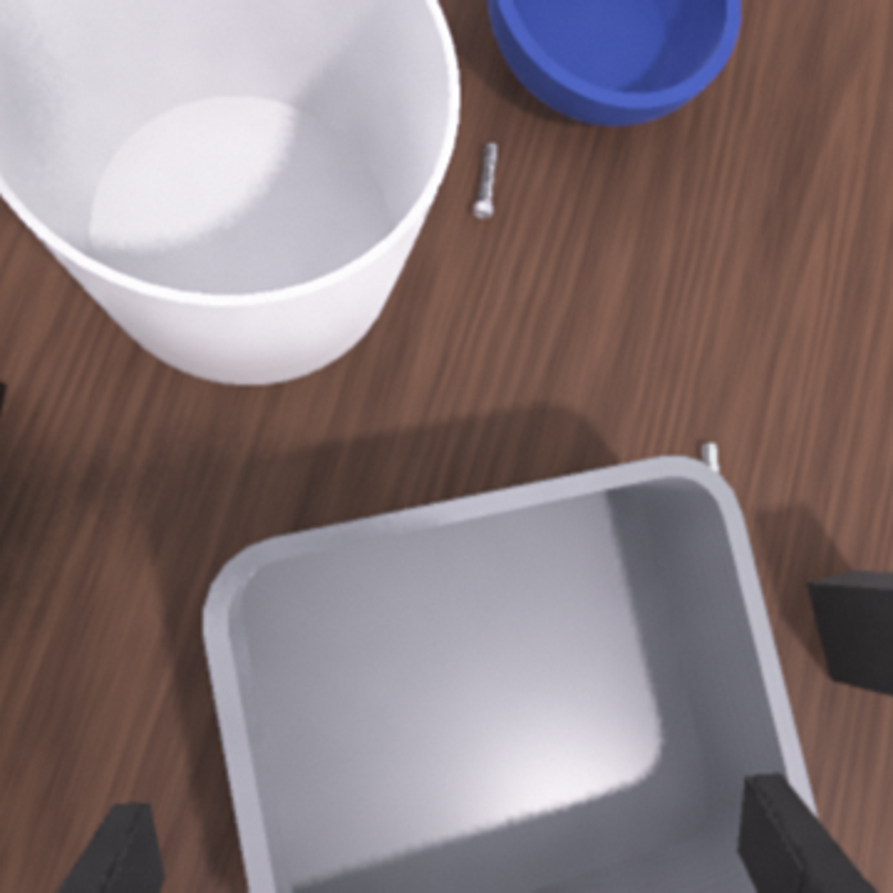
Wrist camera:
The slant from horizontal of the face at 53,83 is 89 degrees.
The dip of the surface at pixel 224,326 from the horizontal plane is 89 degrees.
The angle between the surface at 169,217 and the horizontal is 0 degrees.
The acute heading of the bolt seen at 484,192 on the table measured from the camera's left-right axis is 82 degrees.
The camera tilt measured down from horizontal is 76 degrees.
